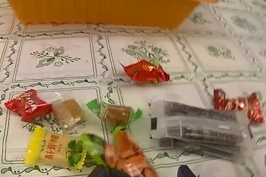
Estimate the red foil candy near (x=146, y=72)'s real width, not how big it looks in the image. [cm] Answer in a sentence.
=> The physical width of the red foil candy near (x=146, y=72) comes out to 2.3 centimetres.
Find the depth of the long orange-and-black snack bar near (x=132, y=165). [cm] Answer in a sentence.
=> As far as I can tell, the long orange-and-black snack bar near (x=132, y=165) is 14.8 centimetres from the camera.
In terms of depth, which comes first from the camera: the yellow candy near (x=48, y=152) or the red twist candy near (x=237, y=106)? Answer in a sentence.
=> Measured from the camera, the closer of the yellow candy near (x=48, y=152) and the red twist candy near (x=237, y=106) is the yellow candy.
